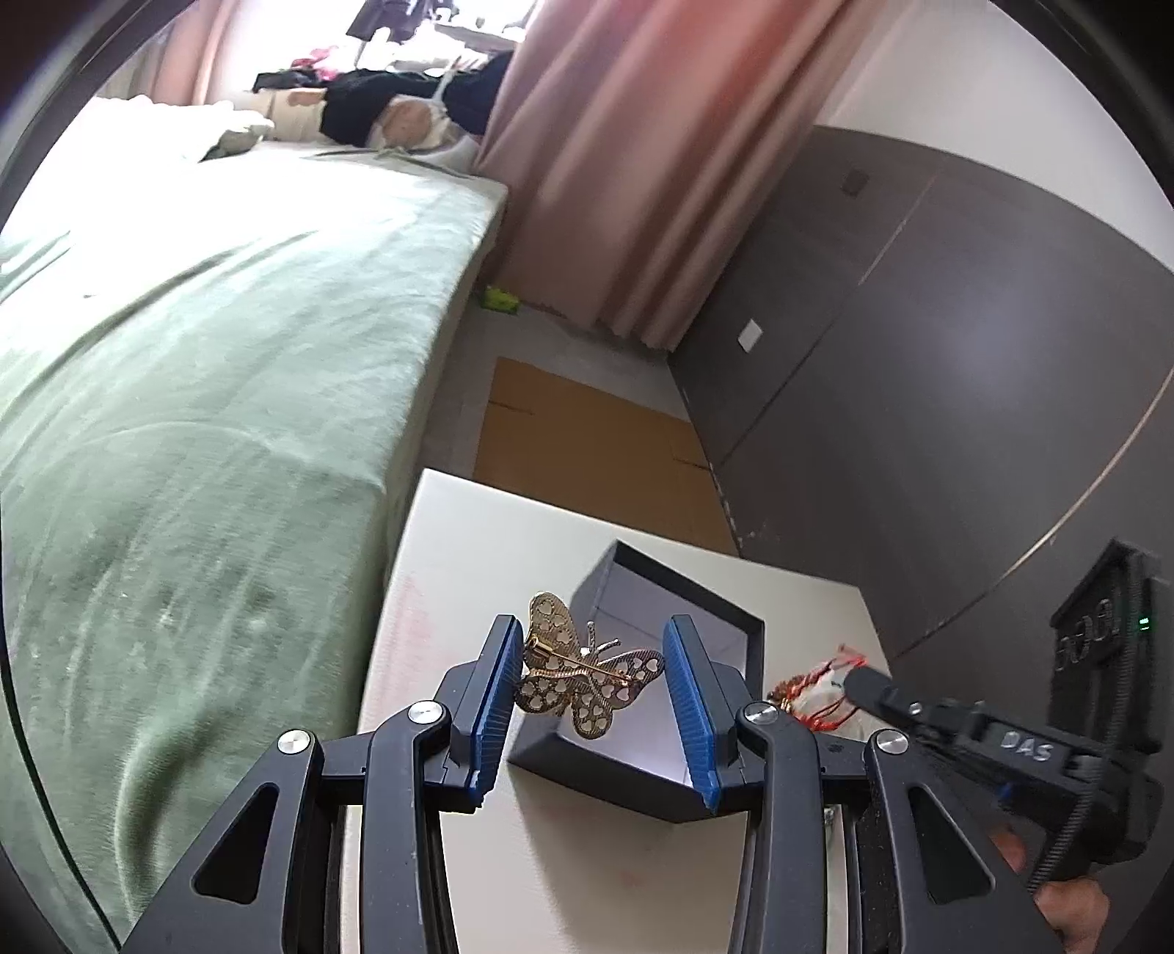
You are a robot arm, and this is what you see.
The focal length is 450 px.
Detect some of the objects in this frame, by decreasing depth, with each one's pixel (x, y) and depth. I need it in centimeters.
- brown cardboard sheet: [556, 440], 110.6 cm
- red string bundle: [787, 694], 26.2 cm

